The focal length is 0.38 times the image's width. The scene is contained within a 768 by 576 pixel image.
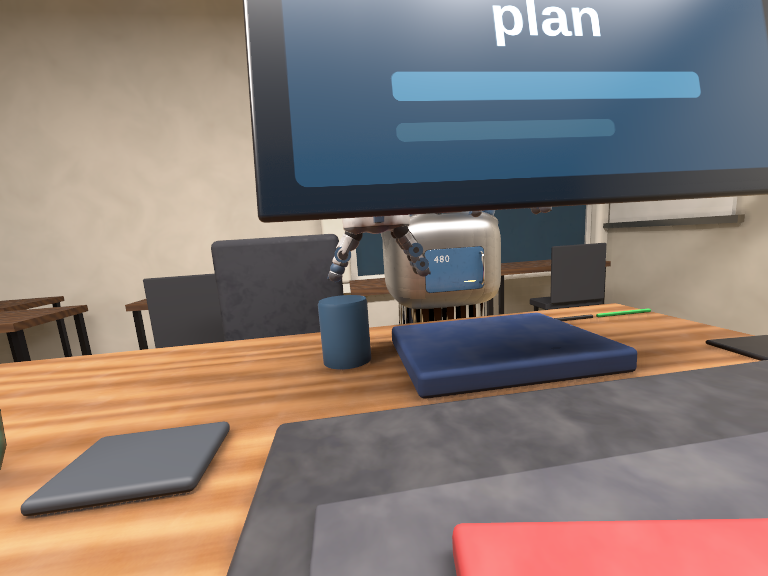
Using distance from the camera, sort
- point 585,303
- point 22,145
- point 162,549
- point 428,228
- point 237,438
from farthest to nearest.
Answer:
point 22,145 > point 585,303 > point 428,228 > point 237,438 > point 162,549

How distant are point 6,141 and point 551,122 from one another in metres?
3.928

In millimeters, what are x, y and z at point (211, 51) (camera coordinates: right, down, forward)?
(-1407, -1929, 2551)

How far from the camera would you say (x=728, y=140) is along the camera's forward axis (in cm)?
33.7

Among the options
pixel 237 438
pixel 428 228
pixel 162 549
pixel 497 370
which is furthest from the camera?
pixel 428 228

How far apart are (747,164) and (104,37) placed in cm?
379.3

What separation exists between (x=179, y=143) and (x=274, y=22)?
299.6 centimetres

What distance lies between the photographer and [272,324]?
133.2 cm

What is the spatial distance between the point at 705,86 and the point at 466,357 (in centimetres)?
39.9

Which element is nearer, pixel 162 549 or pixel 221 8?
pixel 162 549

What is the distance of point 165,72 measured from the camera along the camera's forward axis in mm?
2531

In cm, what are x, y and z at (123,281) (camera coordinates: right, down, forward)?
(-226.8, -5.7, 272.3)

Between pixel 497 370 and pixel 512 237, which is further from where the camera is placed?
pixel 512 237

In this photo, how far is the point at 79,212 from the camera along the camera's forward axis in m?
2.600

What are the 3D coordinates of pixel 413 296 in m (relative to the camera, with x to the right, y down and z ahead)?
(0.089, 0.026, 0.945)

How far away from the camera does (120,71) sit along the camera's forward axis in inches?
98.02

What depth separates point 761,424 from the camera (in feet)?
0.898

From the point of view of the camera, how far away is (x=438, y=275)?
92.9 cm

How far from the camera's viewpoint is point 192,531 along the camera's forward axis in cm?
22.6

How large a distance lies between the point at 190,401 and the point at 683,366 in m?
0.671

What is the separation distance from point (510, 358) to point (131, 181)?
3.321m

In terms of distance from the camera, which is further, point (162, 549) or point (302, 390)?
point (302, 390)

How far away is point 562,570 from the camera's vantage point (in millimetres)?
142
